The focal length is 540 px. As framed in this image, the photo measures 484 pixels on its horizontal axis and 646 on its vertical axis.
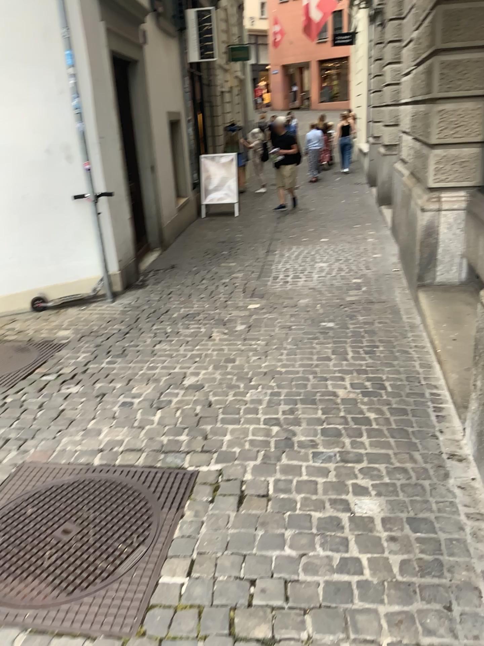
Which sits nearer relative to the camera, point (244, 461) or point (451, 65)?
point (244, 461)

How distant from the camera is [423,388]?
9.58 ft

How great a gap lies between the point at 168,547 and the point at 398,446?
43.5 inches

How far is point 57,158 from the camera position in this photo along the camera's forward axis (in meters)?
4.56

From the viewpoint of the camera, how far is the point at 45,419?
2.79 m

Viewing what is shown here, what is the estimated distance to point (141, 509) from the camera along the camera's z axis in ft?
6.70

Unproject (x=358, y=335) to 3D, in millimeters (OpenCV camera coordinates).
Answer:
(824, 139, 3783)

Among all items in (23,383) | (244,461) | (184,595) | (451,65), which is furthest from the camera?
(451,65)

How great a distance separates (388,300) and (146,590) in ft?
11.2

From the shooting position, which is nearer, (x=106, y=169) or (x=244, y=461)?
(x=244, y=461)

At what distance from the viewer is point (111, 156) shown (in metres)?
4.89

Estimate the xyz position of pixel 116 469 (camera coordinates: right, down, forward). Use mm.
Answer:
(-536, 658, 2307)

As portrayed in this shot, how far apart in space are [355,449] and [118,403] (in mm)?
1299

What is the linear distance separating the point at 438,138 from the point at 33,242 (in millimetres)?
3368

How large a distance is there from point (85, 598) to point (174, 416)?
3.80ft

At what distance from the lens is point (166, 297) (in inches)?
192

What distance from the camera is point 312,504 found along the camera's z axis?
2006 millimetres

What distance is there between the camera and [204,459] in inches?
92.3

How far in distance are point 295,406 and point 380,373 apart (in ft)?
2.13

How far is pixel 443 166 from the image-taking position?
155 inches

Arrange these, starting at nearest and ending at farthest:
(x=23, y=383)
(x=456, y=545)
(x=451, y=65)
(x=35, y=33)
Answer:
(x=456, y=545) < (x=23, y=383) < (x=451, y=65) < (x=35, y=33)

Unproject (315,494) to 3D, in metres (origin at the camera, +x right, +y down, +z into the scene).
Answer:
(0.28, 0.69, 2.06)

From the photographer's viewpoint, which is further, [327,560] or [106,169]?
[106,169]
